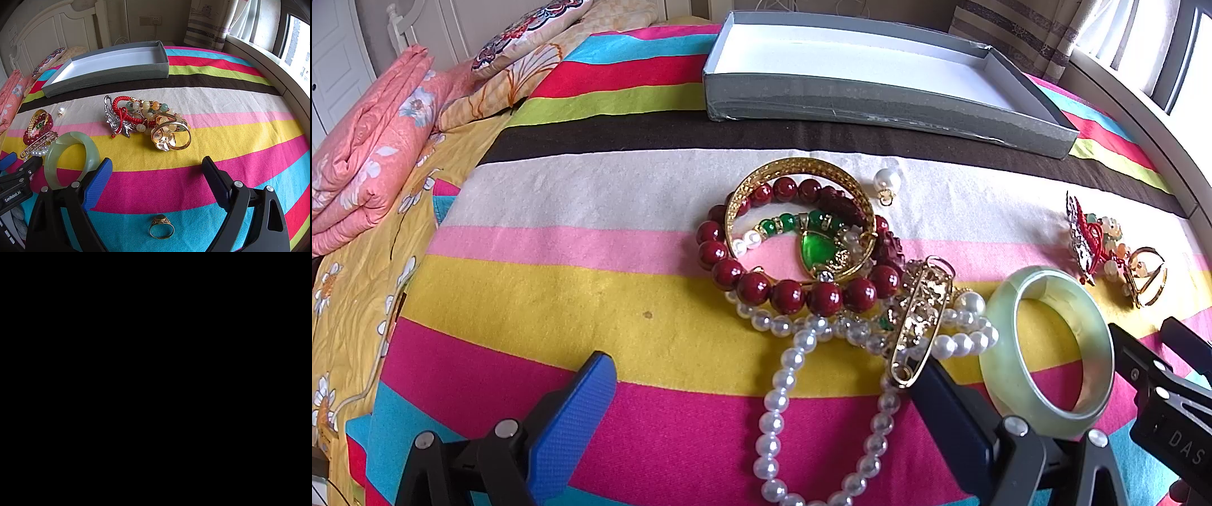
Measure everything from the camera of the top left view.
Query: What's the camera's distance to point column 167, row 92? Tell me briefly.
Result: The distance between the lens and point column 167, row 92 is 184 millimeters.
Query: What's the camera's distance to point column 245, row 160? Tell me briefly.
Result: The distance between the lens and point column 245, row 160 is 110 millimeters.
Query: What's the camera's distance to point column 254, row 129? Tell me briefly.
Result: The distance between the lens and point column 254, row 129 is 136 millimeters.
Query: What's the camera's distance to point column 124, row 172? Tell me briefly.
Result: The distance between the lens and point column 124, row 172 is 112 millimeters.
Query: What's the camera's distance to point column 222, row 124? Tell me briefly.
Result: The distance between the lens and point column 222, row 124 is 144 millimeters.
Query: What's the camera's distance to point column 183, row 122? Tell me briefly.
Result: The distance between the lens and point column 183, row 122 is 118 millimeters.
